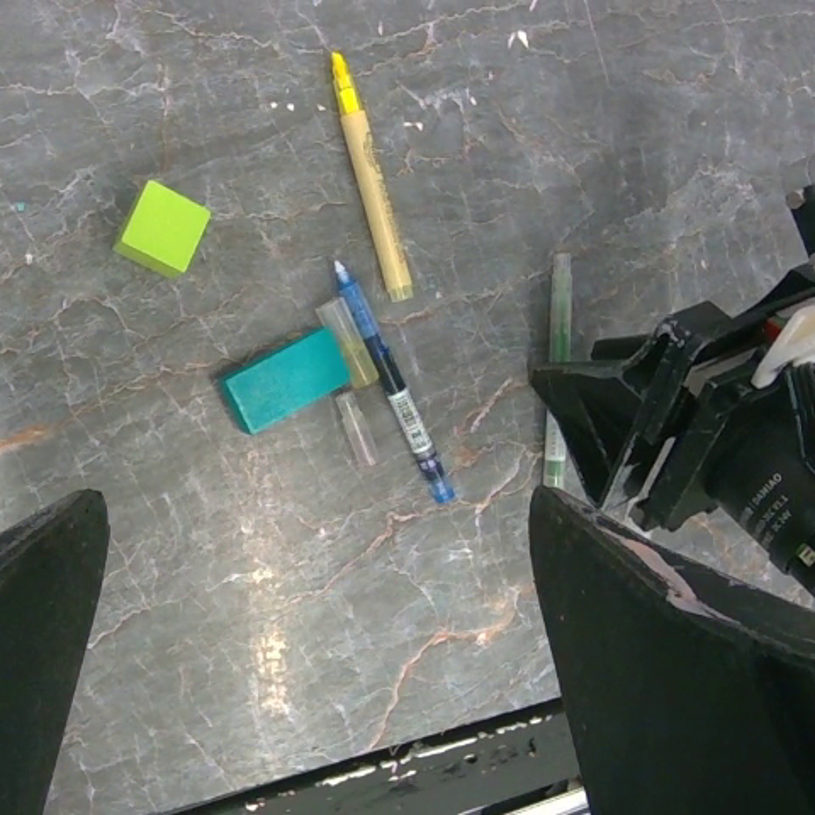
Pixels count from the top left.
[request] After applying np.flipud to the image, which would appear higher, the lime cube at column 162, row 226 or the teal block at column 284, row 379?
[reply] The teal block
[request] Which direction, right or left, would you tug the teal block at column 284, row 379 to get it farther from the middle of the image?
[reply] Left
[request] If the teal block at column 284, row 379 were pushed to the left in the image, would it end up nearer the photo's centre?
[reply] No
